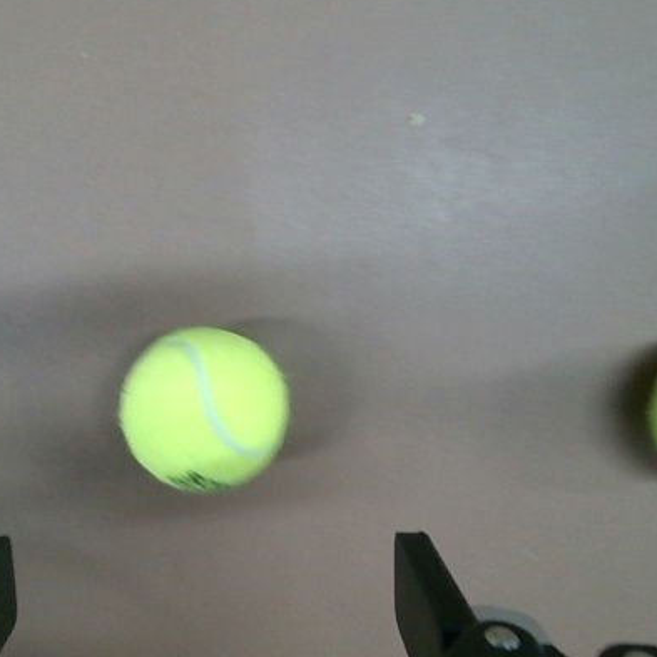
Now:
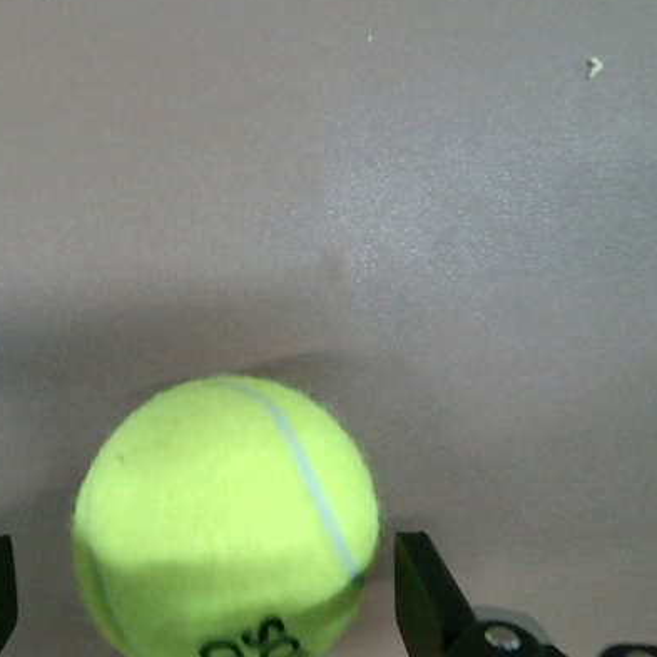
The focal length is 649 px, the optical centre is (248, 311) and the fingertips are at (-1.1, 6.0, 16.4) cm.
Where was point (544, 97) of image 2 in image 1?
[384, 135]
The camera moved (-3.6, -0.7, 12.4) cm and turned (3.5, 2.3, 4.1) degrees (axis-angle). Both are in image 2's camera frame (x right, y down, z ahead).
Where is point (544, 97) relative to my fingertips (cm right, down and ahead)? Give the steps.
Match in image 1: (384, 135)
Lens distortion: small
Corrected for the turn = (384, 135) rotated by (-3.5, -2.3, -4.1) degrees = (344, 170)
Parallax in x = 344 - 544 = -200 px
Pixels from centre = 344 - 248 = 96 px
Depth = (focal length × move right - pixels from centre × move ahead) / parallax = (649 × (-3.6) - 96 × 12.4) / (-200) = (-2336.4 - 1190.4) / (-200) = -3526.8 / (-200) = 17.6 cm
Right of the camera = (x - centre x) × depth / focal length = (544 - 248) × 17.6 / 649 = 8.0 cm
Down from the camera = (y - centre y) × depth / focal length = (97 - 311) × 17.6 / 649 = -5.8 cm
From the fingertips = (right, down, depth) - fingertips = (8.0, -5.8, 17.6) - (-1.1, 6.0, 16.4) = (9.1, -11.8, 1.2) cm
Between the fingers? no
